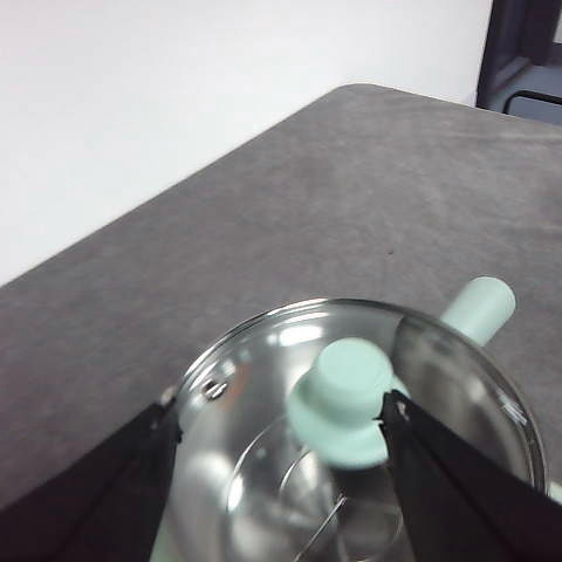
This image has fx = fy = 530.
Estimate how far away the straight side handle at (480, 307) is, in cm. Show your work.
True size ≈ 3.2 cm
Edge pixels: (460, 290), (502, 326)
Size in the image = √((502 − 460)² + (326 − 290)²) = 55 px
Depth = focal length × true size / size in the image = 530 × 3.2 / 55 = 30.8 cm
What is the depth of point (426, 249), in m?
0.543
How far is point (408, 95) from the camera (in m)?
0.824
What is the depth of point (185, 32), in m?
0.587
